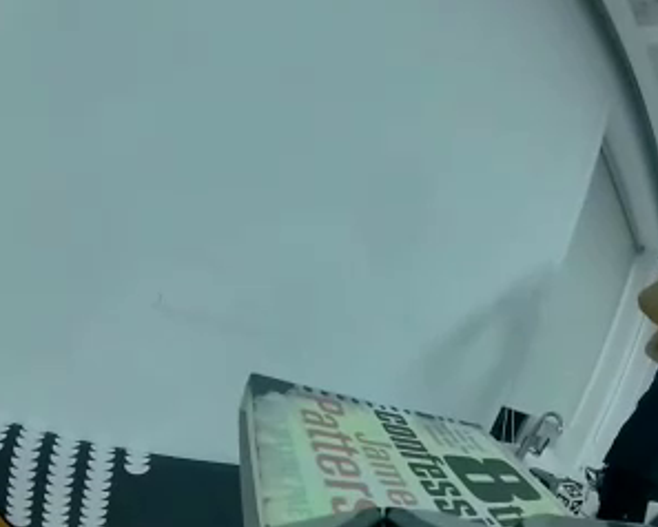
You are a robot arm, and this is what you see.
Input: Say whether point [546, 304] sits closer to the lens than point [87, 350] does. Yes or no?
Output: No.
Input: Range to point [196, 373]? Answer in cm. No need to be exact. Digits only.
Output: 50
Input: the camera and point [291, 226] less than 100 centimetres apart? Yes or no?
Output: Yes.
Input: camera-to-point [650, 262] minus camera-to-point [103, 432]? Answer in cm. No need to be exact. Digits only.
Output: 154
Input: Say whether point [388, 111] is located less than 30 centimetres from the camera that shot this. Yes or no?
Output: No.
Input: Next, the distance between point [650, 262] and point [291, 226]. Answer in cm. No need to be exact. Digits only.
Output: 292
